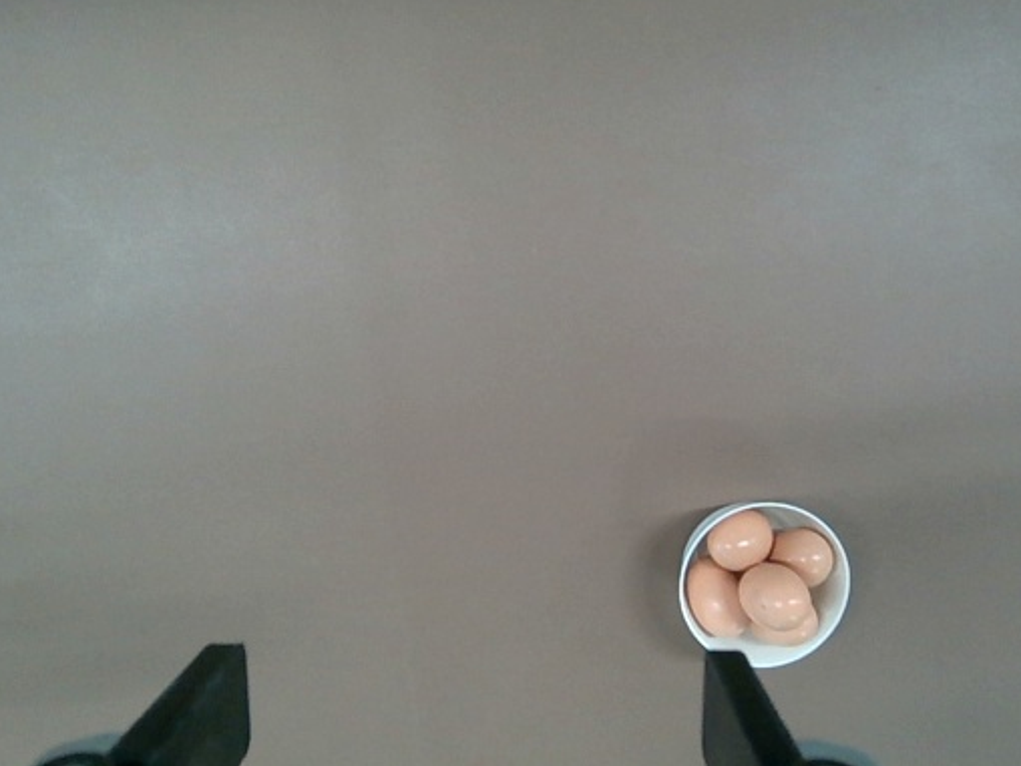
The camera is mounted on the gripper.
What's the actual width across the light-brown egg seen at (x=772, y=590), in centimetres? The light-brown egg seen at (x=772, y=590): about 4.2 cm.
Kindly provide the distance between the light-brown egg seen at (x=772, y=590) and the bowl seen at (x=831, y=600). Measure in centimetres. About 5.7 cm apart.
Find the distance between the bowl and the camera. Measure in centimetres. Somewhere near 54.0 cm.
